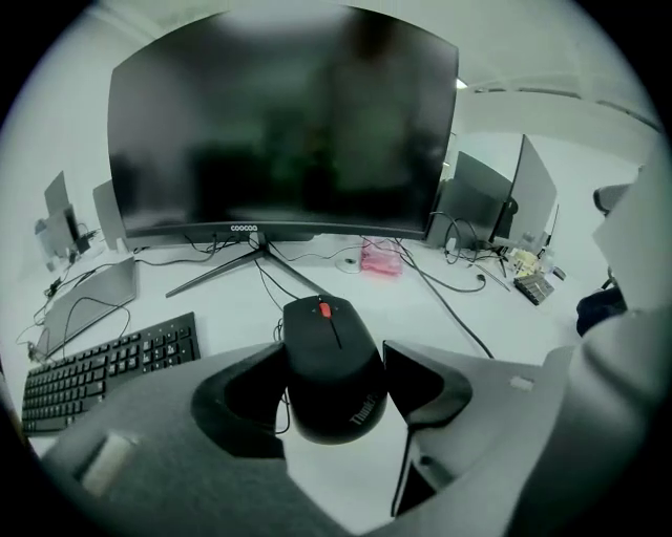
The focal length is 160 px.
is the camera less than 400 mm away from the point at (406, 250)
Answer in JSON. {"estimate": false}
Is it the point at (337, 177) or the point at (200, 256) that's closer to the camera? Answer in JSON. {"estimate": "point at (337, 177)"}
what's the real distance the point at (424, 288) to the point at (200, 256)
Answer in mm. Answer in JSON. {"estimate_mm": 552}
